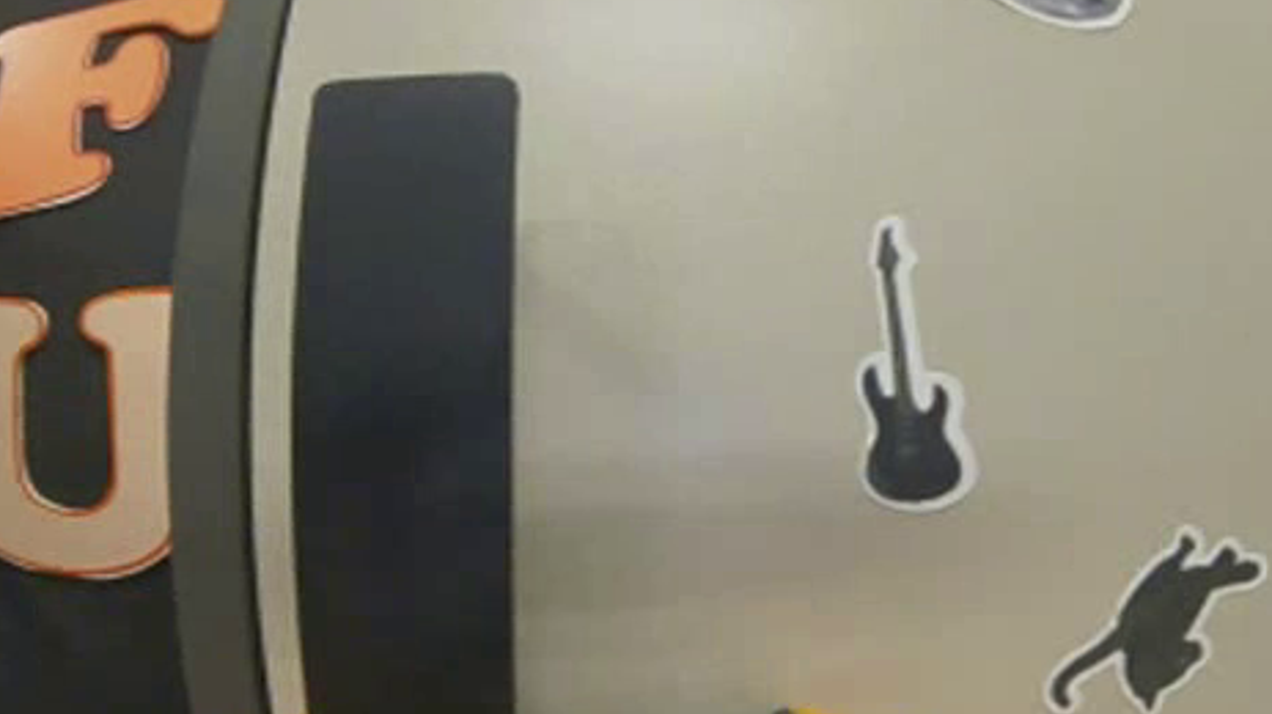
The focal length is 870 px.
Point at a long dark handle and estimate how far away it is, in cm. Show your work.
Position in the image: (407, 443)
Endpoints: (294, 449), (511, 450)
Apparent size = sqrt((511 - 294)^2 + (450 - 449)^2) = 217 px
Real size ≈ 3.1 cm
Depth = focal length * real size / apparent size = 870 * 3.1 / 217 = 12.4 cm
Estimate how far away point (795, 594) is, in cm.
15.7
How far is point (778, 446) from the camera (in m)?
0.16
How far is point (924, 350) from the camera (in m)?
0.16
